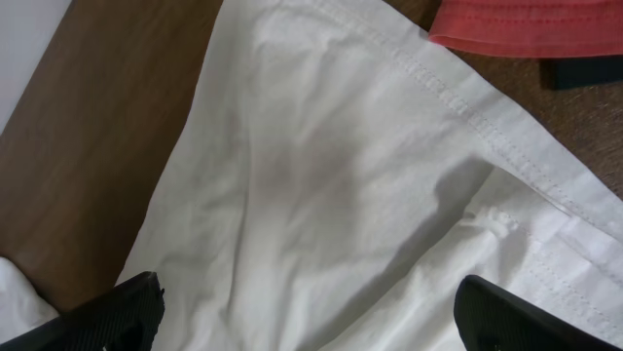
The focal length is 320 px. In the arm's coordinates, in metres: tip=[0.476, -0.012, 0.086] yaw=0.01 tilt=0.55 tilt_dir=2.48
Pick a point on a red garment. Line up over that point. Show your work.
Red garment: pixel (518, 28)
Spot straight below the gripper: (380, 221)
Error right in the image ≈ 0.060 m
Error up in the image ≈ 0.094 m
Image right, in the arm's axes = (cos(yaw), sin(yaw)) = (cos(0.01), sin(0.01)) = (1.000, 0.010)
Image up, in the arm's axes = (-sin(yaw), cos(yaw)) = (-0.010, 1.000)
Move = error right · image right + error up · image up = 0.060 · (1.000, 0.010) + 0.094 · (-0.010, 1.000) = (0.059, 0.095) m
New position = tip + move = (0.476, -0.012) + (0.059, 0.095) = (0.535, 0.083) m
Distance to move = √(0.059² + 0.095²) = 0.112 m
Already lined up (within 0.02 m)? 0.112 ≥ 0.02, so no
